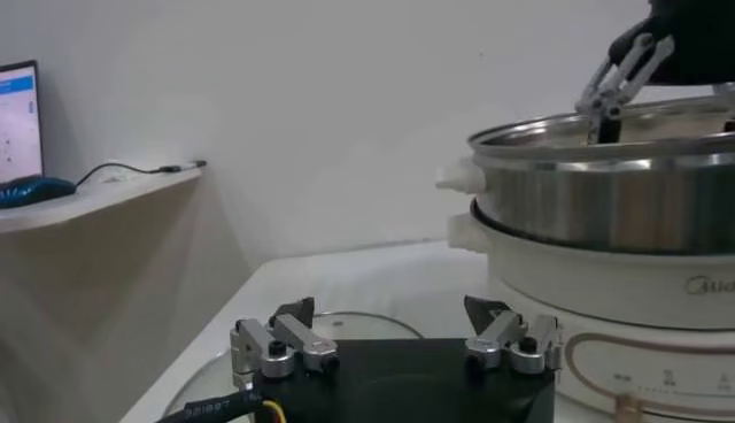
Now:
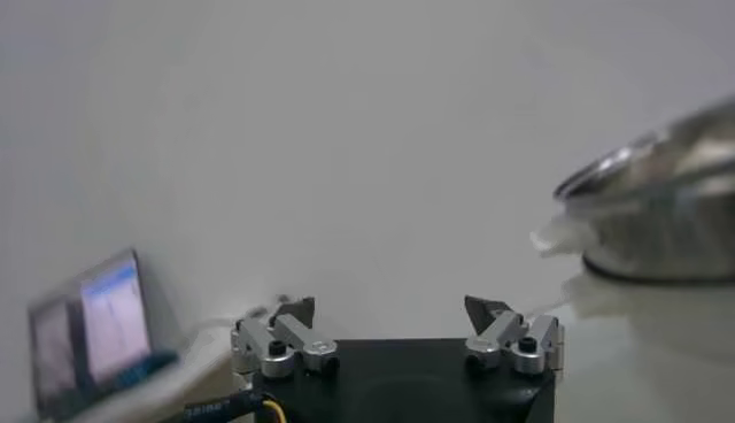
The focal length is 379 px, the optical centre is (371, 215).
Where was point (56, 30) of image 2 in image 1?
out of view
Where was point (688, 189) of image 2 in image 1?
[562, 163]
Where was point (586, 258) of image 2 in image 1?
[475, 200]
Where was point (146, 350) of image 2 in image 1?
[39, 175]
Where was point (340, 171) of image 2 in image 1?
[290, 51]
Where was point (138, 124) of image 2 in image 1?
out of view
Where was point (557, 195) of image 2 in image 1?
[470, 141]
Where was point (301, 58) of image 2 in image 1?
out of view
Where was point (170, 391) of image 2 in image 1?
[60, 219]
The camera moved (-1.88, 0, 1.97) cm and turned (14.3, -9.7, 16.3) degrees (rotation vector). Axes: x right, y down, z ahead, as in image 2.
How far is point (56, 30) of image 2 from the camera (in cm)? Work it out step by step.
In image 1: out of view, so can't triangulate
Depth by eye: about 83.3 cm
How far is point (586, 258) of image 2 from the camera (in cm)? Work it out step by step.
In image 1: (475, 200)
Lens distortion: small
Corrected for the turn = (475, 200) rotated by (-14.3, 9.7, -16.3) degrees = (554, 256)
Disparity in x = 554 - 586 = -32 px
Pixels from centre = 554 - 371 = 183 px
Depth = (focal length * move right - pixels from centre * move ahead) / disparity = (379 * (-1.88) - 183 * 1.97) / (-32) = (-712.52 - 360.51) / (-32) = -1073.03 / (-32) = 33.5 cm
